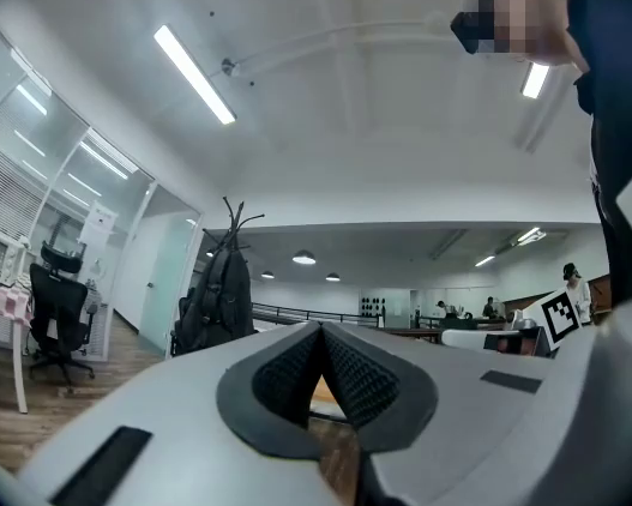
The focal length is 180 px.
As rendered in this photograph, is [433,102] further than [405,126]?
No

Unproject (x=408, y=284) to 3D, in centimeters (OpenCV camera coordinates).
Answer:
(311.0, 112.2, 572.5)

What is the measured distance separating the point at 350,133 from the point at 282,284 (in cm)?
531.7

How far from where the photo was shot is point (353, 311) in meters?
5.642

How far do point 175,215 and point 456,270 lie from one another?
8.017m

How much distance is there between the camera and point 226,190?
3043 mm

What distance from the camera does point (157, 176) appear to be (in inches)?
73.31

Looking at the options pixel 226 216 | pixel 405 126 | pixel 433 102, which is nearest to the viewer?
pixel 433 102

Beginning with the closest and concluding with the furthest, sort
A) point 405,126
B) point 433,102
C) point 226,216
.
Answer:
point 433,102
point 405,126
point 226,216

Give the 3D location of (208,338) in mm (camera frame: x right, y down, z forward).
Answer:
(-430, 349, 642)

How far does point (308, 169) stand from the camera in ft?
8.446

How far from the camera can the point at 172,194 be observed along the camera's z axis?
7.092 feet

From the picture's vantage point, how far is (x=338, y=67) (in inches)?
61.12

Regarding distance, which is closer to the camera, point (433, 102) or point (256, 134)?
point (433, 102)

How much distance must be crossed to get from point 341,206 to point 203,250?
4621mm

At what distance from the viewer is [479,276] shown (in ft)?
17.650

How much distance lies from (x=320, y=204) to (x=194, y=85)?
1.917 metres

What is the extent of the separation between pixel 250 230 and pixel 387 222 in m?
1.906

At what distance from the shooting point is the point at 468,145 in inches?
76.64

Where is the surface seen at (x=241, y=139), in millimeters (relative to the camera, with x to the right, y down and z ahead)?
(-1257, -1861, 2561)

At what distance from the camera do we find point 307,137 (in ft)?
8.580

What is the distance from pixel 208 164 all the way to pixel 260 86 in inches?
63.37

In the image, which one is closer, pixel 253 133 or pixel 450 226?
pixel 450 226
